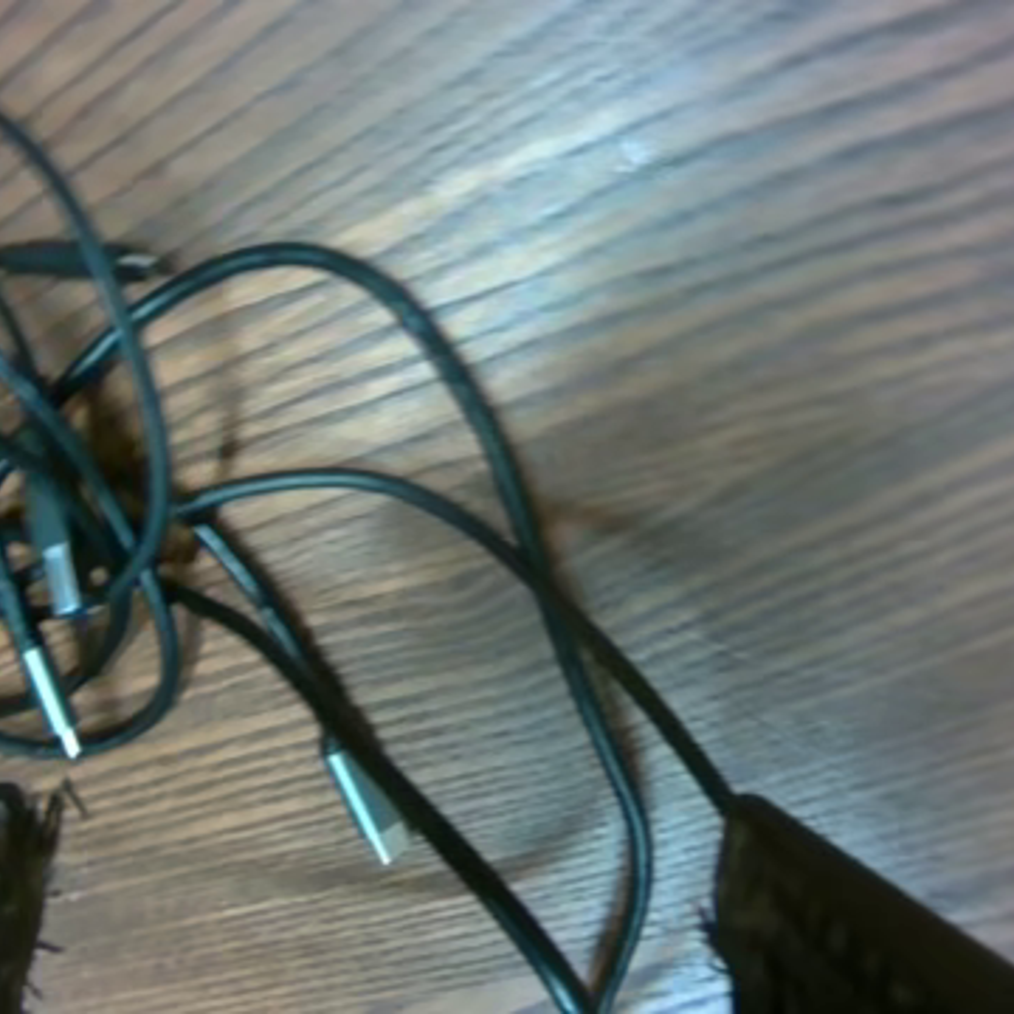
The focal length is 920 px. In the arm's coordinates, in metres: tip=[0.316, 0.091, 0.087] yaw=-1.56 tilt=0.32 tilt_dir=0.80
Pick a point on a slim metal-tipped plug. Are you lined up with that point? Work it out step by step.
Slim metal-tipped plug: pixel (376, 815)
Going straight down, the gripper lands at: (503, 581)
Offset right in the picture ≈ -0.026 m
Offset up in the picture ≈ -0.056 m
Picture right, in the arm's axes = (cos(yaw), sin(yaw)) = (cos(-1.56), sin(-1.56)) = (0.011, -1.000)
Picture up, in the arm's axes = (-sin(yaw), cos(yaw)) = (1.000, 0.011)
Move = offset right · picture right + offset up · picture up = -0.026 · (0.011, -1.000) + (-0.056) · (1.000, 0.011) = (-0.056, 0.025) m
Goal = tip + move = (0.316, 0.091) + (-0.056, 0.025) = (0.260, 0.116) m
Distance to move = √((-0.056)² + 0.025²) = 0.061 m
Lined up (within 0.02 m)? 0.061 ≥ 0.02, so no
